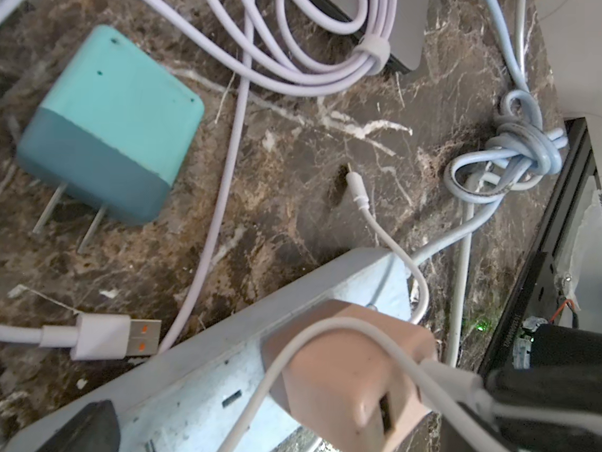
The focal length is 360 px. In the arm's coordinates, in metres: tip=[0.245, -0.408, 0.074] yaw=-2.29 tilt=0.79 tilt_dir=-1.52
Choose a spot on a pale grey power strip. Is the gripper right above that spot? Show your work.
Pale grey power strip: pixel (178, 399)
Where the gripper would land: (221, 383)
Offset right in the image ≈ -0.015 m
Offset up in the image ≈ -0.001 m
Image right, in the arm's axes = (cos(yaw), sin(yaw)) = (cos(-2.29), sin(-2.29)) = (-0.659, -0.752)
Image up, in the arm's axes = (-sin(yaw), cos(yaw)) = (0.752, -0.659)
Move = offset right · image right + offset up · image up = -0.015 · (-0.659, -0.752) + (-0.001) · (0.752, -0.659) = (0.009, 0.012) m
Goal = tip + move = (0.245, -0.408) + (0.009, 0.012) = (0.254, -0.396) m
Length of the move = √(0.009² + 0.012²) = 0.015 m
Lined up (within 0.02 m)? 0.015 < 0.02, so yes
